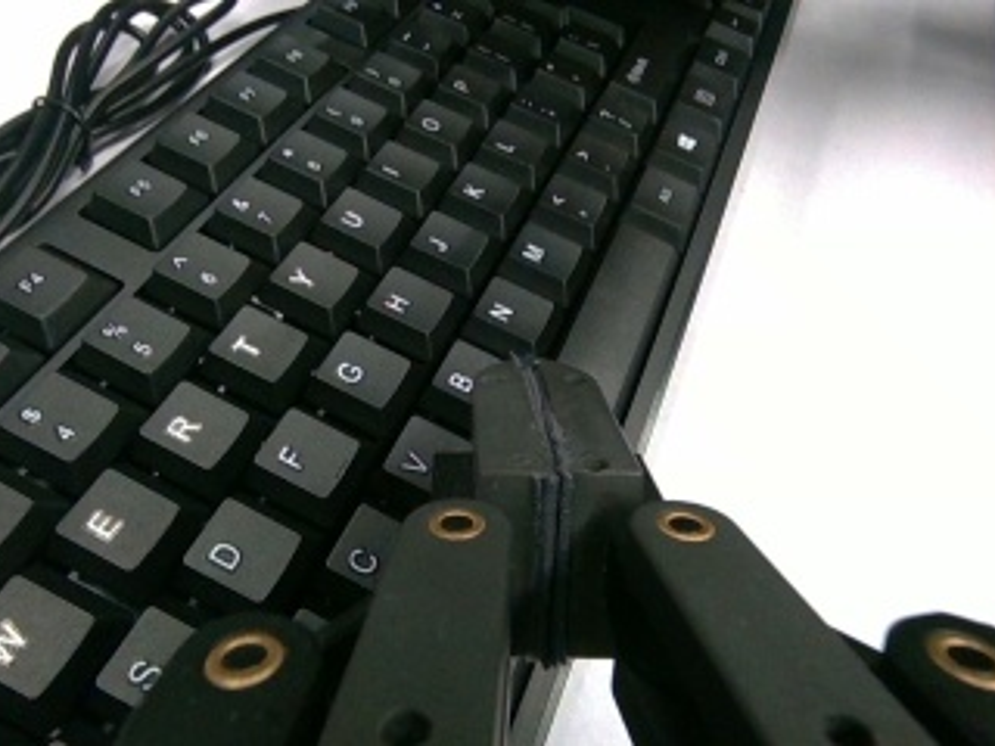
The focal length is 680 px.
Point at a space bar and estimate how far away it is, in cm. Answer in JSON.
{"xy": [604, 349], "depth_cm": 13.8}
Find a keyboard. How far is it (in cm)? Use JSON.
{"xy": [122, 452], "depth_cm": 11.2}
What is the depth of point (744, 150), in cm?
18.9
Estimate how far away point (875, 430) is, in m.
0.156
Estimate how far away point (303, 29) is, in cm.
17.6
